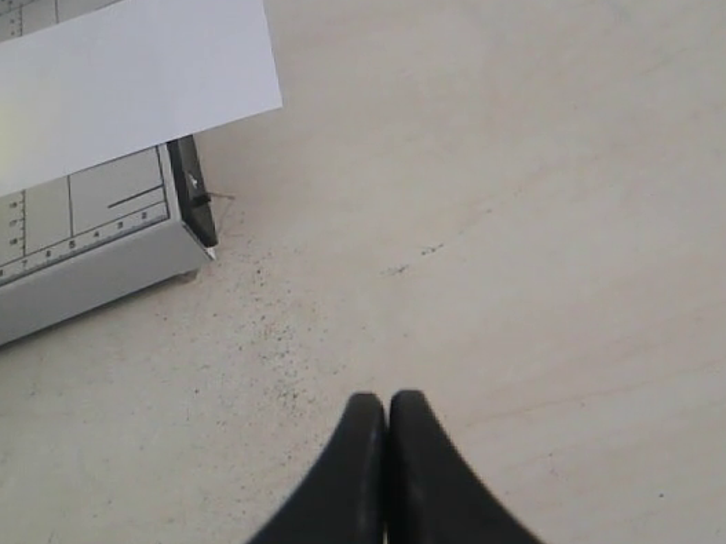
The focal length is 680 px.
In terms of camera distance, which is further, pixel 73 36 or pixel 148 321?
pixel 73 36

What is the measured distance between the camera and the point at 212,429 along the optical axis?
25.9cm

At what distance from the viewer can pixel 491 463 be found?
0.226m

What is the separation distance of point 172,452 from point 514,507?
0.415 feet

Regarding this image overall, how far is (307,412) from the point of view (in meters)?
0.253

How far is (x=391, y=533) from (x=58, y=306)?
0.743 ft

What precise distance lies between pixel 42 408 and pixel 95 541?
64 mm

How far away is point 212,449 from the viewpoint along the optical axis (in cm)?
25.5

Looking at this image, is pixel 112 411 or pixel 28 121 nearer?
pixel 112 411

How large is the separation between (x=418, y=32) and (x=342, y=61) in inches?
1.60

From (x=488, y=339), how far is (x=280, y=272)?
0.306 ft

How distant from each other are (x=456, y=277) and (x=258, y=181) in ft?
0.358

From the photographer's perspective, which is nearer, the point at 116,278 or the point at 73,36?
the point at 116,278

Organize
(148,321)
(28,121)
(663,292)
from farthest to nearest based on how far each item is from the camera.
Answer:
(28,121)
(148,321)
(663,292)

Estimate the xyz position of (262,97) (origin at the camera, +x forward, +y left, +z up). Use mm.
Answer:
(287, 42, 74)

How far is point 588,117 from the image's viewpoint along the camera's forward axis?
0.286 m

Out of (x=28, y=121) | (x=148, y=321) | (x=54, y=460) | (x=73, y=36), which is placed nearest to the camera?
(x=54, y=460)

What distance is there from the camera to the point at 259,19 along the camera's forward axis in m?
0.313

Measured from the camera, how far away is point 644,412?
22.2 cm

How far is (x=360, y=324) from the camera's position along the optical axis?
0.265m

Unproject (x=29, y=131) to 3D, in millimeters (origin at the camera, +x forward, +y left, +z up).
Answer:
(314, 150, 64)

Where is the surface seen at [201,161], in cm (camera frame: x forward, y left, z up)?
(33.2, 7.8, 5.3)

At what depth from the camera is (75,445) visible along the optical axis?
0.271m
